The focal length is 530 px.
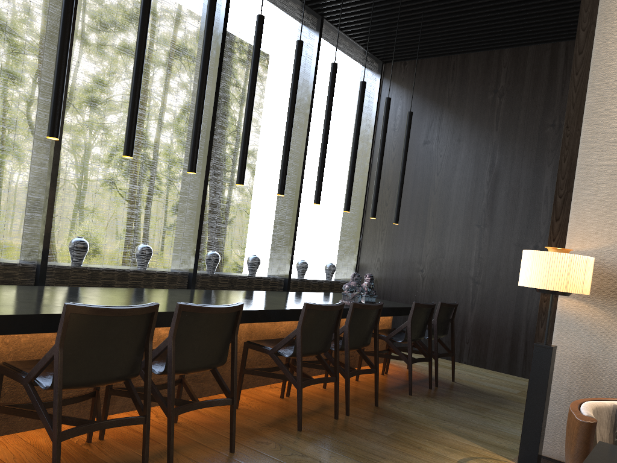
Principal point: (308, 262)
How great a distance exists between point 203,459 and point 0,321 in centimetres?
121

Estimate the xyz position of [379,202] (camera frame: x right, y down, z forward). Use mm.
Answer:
(1005, -856, 7510)

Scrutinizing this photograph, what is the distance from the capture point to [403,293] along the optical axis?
23.7 ft

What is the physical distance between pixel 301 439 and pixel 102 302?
1452 mm

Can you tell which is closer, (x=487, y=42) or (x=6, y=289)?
(x=6, y=289)

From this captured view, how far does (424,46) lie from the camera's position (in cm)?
689

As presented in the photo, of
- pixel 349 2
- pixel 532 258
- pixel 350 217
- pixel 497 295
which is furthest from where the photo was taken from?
pixel 350 217

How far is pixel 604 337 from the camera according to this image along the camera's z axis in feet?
10.2

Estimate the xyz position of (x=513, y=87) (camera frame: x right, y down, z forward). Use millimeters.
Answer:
(2496, -2133, 6490)

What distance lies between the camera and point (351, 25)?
6457 millimetres

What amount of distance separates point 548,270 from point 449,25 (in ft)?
14.1

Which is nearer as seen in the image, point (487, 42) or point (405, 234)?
point (487, 42)

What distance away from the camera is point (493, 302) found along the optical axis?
21.3 feet

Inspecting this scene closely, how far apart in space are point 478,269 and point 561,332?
343 centimetres

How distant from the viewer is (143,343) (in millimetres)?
2524

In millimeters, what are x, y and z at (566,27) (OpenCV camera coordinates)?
(2843, -2594, 5874)

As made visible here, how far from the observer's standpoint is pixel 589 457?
201 cm

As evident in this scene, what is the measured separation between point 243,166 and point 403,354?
2198mm

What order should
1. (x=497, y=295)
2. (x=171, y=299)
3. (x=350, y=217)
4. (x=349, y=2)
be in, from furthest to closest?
(x=350, y=217), (x=497, y=295), (x=349, y=2), (x=171, y=299)

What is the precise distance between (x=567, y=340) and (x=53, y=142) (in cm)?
385

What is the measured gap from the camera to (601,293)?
314 cm

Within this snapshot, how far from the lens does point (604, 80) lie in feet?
10.5

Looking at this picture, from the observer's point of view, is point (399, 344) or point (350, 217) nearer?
point (399, 344)
